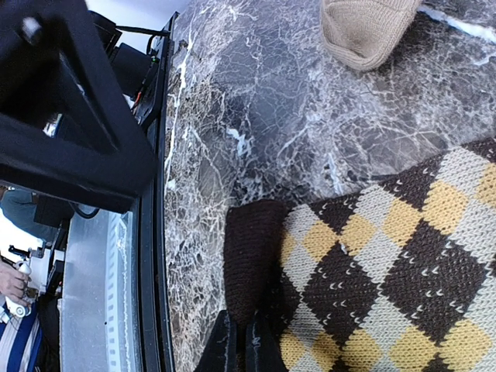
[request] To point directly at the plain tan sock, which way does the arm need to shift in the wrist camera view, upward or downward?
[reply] Go up to aim at the plain tan sock.
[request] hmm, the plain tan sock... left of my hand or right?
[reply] Right!
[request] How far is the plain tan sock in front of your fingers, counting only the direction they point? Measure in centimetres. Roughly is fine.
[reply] Roughly 3cm.
